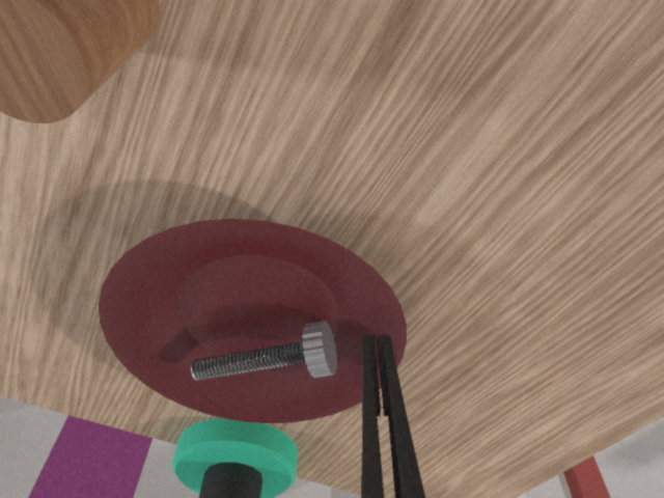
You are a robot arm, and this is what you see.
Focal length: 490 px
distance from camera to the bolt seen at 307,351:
0.246 meters.
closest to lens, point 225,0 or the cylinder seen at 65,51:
The cylinder seen at 65,51.
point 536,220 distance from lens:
0.228 meters.
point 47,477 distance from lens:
1.128 meters.
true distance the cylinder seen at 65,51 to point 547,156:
0.179 meters.
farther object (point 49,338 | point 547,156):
Point 49,338.
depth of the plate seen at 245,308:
0.264 meters.
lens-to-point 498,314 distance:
0.269 meters.
